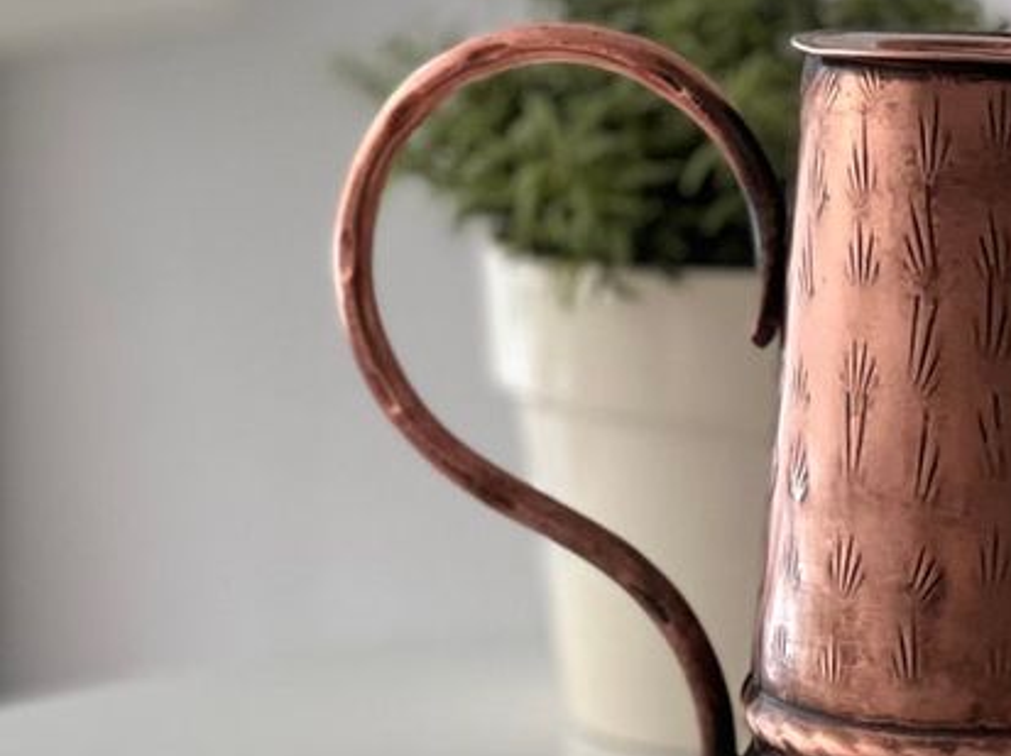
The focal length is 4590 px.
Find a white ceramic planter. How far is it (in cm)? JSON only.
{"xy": [640, 468], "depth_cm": 120.4}
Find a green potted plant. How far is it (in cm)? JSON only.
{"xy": [676, 226], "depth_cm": 120.4}
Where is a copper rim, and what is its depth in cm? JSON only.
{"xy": [970, 52], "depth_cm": 92.1}
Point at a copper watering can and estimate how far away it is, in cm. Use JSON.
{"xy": [985, 585], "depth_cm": 90.2}
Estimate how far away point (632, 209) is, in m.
1.19
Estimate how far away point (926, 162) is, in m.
0.91
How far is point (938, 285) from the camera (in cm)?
91.2
